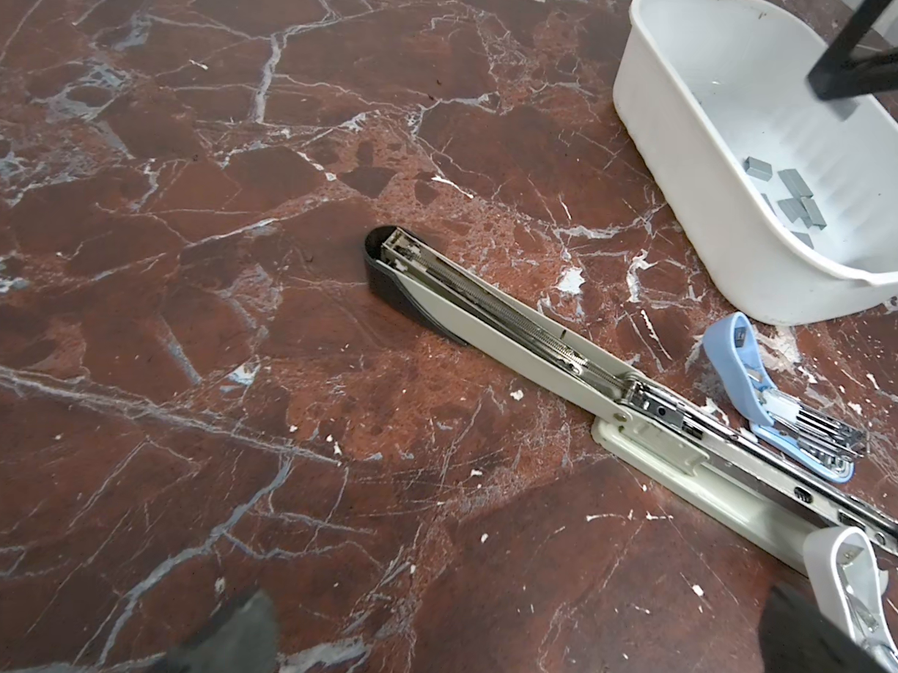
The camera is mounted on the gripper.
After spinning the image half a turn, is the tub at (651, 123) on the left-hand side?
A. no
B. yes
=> B
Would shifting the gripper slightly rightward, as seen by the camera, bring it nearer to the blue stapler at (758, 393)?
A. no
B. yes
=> B
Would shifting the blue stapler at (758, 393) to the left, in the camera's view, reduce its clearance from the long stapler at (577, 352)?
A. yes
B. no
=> A
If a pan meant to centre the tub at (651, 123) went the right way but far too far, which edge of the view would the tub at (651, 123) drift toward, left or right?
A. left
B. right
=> A
